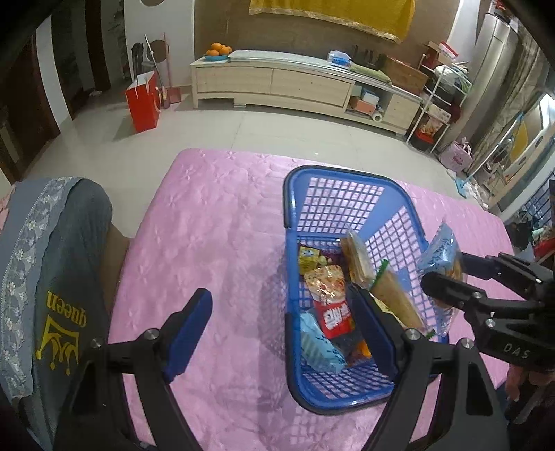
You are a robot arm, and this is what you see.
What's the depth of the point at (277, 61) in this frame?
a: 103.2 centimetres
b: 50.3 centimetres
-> a
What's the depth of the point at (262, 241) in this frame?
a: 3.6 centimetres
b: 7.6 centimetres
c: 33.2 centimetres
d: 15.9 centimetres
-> c
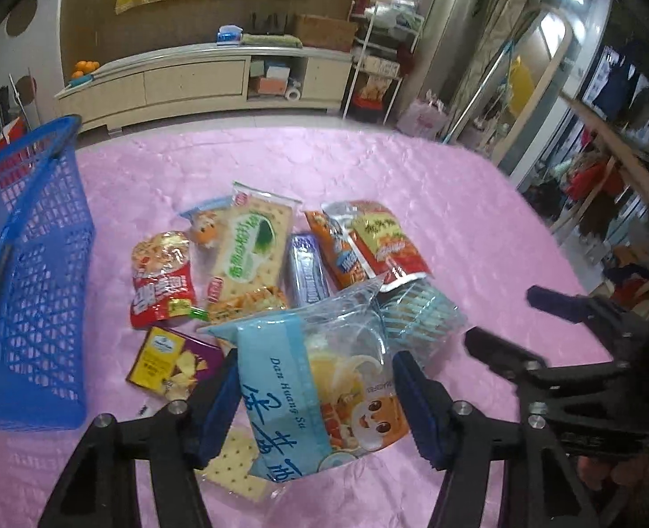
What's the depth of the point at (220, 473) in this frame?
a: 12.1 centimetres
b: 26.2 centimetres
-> a
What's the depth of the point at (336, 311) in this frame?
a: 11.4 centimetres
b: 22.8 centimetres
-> a
